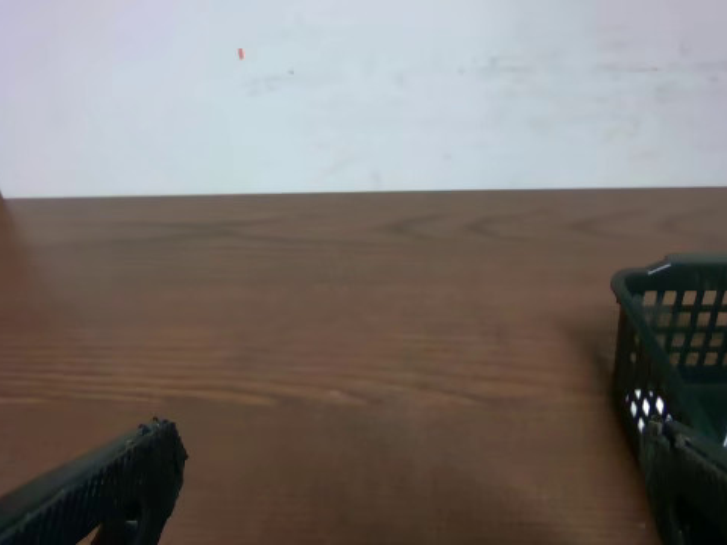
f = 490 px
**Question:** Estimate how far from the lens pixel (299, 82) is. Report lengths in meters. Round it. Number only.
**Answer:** 0.54

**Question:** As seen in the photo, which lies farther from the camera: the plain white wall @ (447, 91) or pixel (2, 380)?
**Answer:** plain white wall @ (447, 91)

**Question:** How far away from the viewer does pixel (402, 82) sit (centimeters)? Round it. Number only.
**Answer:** 53

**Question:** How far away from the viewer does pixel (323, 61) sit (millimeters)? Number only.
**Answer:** 529

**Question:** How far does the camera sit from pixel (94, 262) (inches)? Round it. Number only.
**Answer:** 20

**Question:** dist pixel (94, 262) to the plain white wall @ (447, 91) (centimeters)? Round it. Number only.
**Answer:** 41

